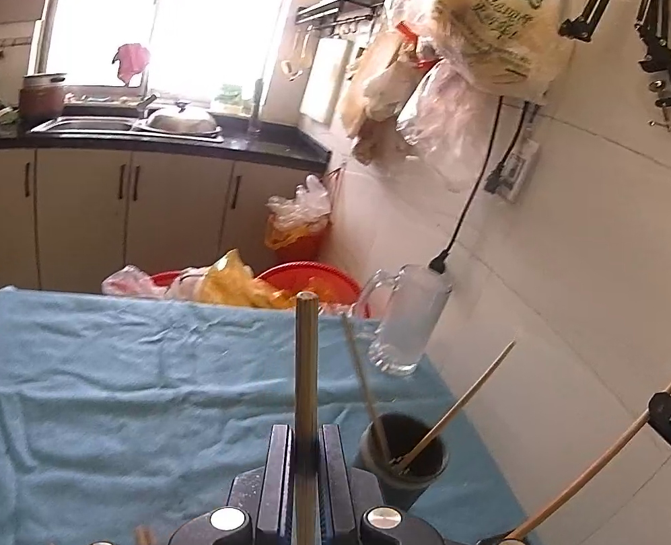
point x=575, y=121 range from camera	21.6 inches
point x=238, y=80 range from camera	71.1 inches
point x=371, y=21 range from camera	48.0 inches
point x=350, y=282 range from camera	41.4 inches
point x=394, y=476 range from camera	12.4 inches
point x=438, y=75 range from camera	27.1 inches
